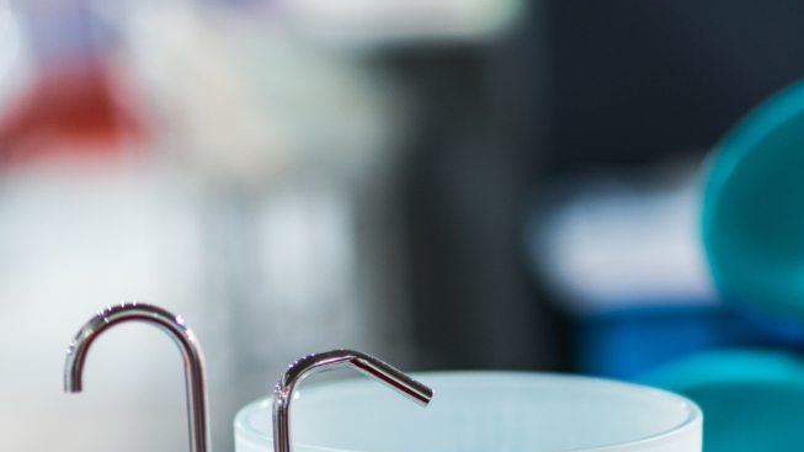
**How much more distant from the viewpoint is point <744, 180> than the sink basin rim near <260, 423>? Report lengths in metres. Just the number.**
0.4

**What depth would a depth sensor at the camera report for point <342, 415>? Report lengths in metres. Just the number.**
1.4

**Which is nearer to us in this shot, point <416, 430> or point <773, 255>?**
point <416, 430>

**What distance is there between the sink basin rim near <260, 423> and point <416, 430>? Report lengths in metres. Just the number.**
0.2

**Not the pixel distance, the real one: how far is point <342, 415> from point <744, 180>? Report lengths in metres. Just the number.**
0.4

